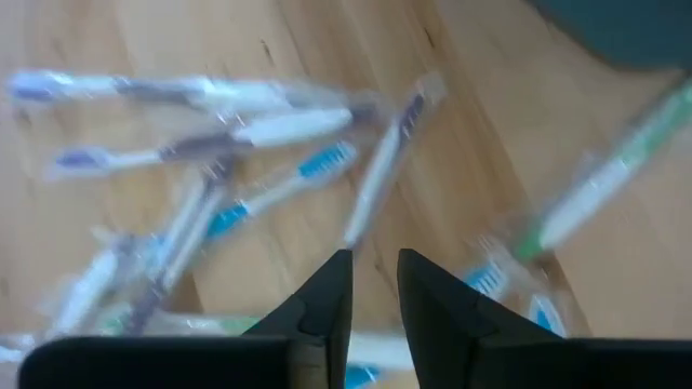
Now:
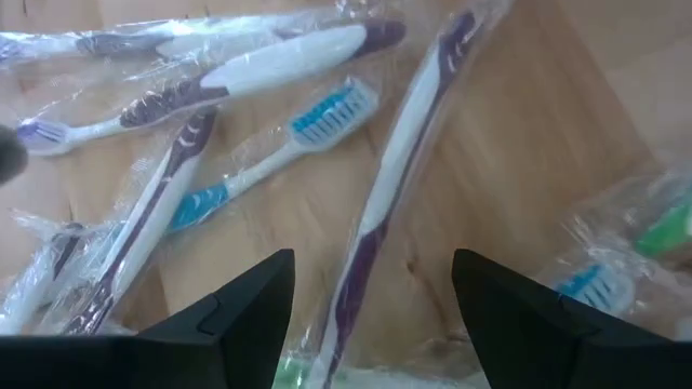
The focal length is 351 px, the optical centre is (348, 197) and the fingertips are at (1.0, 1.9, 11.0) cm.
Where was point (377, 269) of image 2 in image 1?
[354, 267]
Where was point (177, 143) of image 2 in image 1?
[209, 176]
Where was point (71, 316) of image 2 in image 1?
[132, 303]
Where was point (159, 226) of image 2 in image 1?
[197, 237]
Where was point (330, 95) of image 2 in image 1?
[325, 151]
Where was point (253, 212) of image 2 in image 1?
[265, 227]
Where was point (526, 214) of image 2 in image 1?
[449, 231]
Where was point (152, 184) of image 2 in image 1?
[190, 205]
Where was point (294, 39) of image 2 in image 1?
[302, 114]
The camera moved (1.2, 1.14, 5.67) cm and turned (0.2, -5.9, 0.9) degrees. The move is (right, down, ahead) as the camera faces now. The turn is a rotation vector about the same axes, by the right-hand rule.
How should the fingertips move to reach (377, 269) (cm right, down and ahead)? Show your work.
Match in image 1: (354, 267)
Lens distortion: small
Corrected for the turn = (354, 267) rotated by (-0.2, 5.9, -0.9) degrees = (391, 268)
Parallax in x = 391 - 377 = 14 px
Pixels from centre = 391 - 348 = 43 px
Depth = (focal length · move right - pixels from centre · move ahead) / parallax = (351 · 1.2 - 43 · 5.67) / 14 = (421.2 - 243.81) / 14 = 177.39 / 14 = 12.7 cm
Right of the camera = (x - centre x) · depth / focal length = (377 - 348) · 12.7 / 351 = 1.0 cm
Down from the camera = (y - centre y) · depth / focal length = (269 - 197) · 12.7 / 351 = 2.6 cm
Offset = (right, down, depth) - fingertips = (1.0, 2.6, 12.7) - (1.0, 1.9, 11.0) = (0.0, 0.7, 1.7) cm
Would the fingertips close on that exact spot? maybe
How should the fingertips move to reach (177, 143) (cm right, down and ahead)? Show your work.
Match in image 1: (209, 176)
Lens distortion: small
Corrected for the turn = (209, 176) rotated by (-0.2, 5.9, -0.9) degrees = (249, 180)
Parallax in x = 249 - 177 = 72 px
Pixels from centre = 249 - 348 = -99 px
Depth = (focal length · move right - pixels from centre · move ahead) / parallax = (351 · 1.2 - (-99) · 5.67) / 72 = (421.2 - (-561.33)) / 72 = 982.53 / 72 = 13.6 cm
Right of the camera = (x - centre x) · depth / focal length = (177 - 348) · 13.6 / 351 = -6.6 cm
Down from the camera = (y - centre y) · depth / focal length = (143 - 197) · 13.6 / 351 = -2.1 cm
Offset = (right, down, depth) - fingertips = (-6.6, -2.1, 13.6) - (1.0, 1.9, 11.0) = (-7.6, -4.0, 2.6) cm
Would the fingertips close on that exact spot? no
